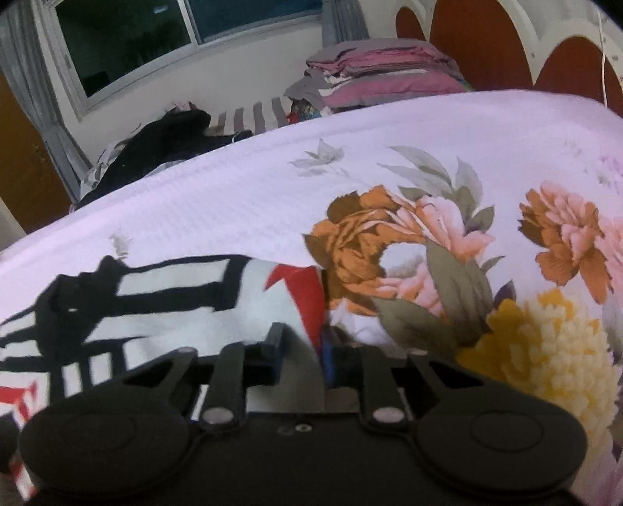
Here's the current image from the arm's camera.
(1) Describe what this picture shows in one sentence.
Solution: A black gripper is at a striped black, white and red piece of fabric lying on a pale bed cover with large flowers, with a window and folded bedding in the background.
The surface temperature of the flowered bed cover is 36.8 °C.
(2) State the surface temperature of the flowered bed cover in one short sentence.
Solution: The flowered bed cover's surface temperature is 36.8 °C.
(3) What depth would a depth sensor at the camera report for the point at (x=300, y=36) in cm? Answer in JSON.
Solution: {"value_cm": 125.2}
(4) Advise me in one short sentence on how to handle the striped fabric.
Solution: Grip it gently by an edge and lift slowly so it doesn't bunch up or drag the cover beneath it.
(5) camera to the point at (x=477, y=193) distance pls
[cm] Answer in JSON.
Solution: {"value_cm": 19.7}
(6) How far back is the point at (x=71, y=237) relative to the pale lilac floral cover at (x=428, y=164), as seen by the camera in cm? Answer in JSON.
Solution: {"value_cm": 7.9}
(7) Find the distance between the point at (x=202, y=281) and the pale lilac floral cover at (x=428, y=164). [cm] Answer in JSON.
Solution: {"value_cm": 21.2}
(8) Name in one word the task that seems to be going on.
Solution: Folding
